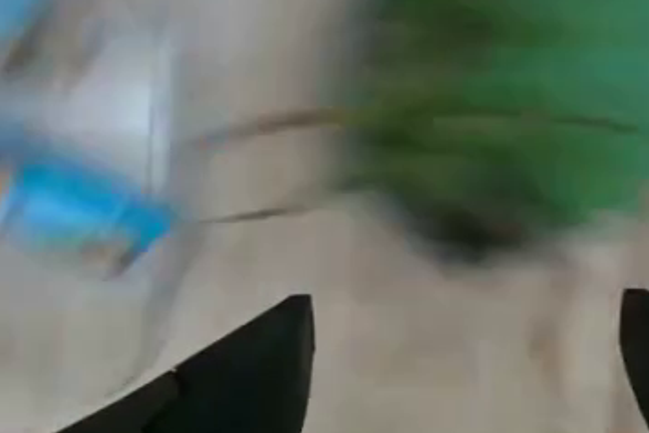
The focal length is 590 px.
If someone pokes the left side of the green potted plant near (531, 103) from the camera's perspective, does it slide farther or closer with respect to the bright blue wrapped bar near (57, 201)?
=> Farther
Suppose the green potted plant near (531, 103) was accidentally set down in the bright blue wrapped bar near (57, 201)'s spot. To return it, should it go right or left in this view?
=> Right
